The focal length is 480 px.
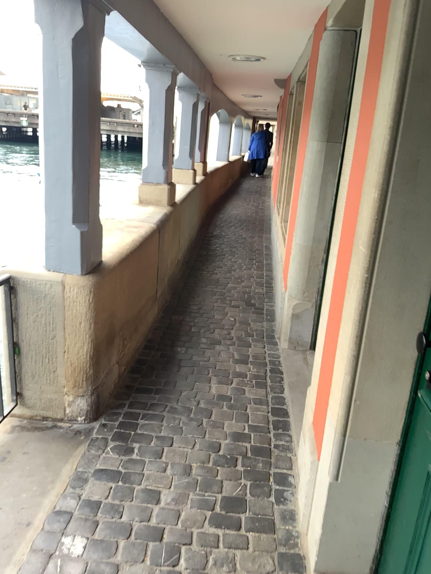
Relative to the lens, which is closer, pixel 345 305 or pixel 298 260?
pixel 345 305

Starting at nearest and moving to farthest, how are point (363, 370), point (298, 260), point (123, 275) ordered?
1. point (363, 370)
2. point (123, 275)
3. point (298, 260)

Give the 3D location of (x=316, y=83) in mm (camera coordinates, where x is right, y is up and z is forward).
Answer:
(597, 1160, 2816)

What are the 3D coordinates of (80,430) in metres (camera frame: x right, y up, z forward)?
(-0.63, -0.71, 2.28)

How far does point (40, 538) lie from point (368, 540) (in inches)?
43.7

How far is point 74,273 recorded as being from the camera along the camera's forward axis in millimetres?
2104

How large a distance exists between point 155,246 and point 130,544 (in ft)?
6.79

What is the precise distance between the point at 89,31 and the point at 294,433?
204cm

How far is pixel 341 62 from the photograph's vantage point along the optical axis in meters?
2.63

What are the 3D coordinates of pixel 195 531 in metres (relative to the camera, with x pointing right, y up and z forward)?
(-0.07, -0.91, 1.74)

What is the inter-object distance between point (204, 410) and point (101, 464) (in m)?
0.63

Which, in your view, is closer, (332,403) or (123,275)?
(332,403)

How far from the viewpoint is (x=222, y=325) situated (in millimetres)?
3615

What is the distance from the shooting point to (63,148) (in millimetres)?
1994

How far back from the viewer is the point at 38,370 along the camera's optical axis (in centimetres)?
227

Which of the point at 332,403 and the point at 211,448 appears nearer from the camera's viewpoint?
the point at 332,403

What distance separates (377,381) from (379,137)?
67 centimetres

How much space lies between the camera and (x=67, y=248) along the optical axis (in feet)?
6.92

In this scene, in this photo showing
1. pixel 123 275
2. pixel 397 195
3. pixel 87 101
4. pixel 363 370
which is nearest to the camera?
pixel 397 195

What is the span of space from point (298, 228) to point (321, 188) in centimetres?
34

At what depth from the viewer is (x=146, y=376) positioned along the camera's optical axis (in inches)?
111

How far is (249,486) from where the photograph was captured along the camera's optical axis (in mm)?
1982

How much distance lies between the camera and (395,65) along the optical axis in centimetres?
121
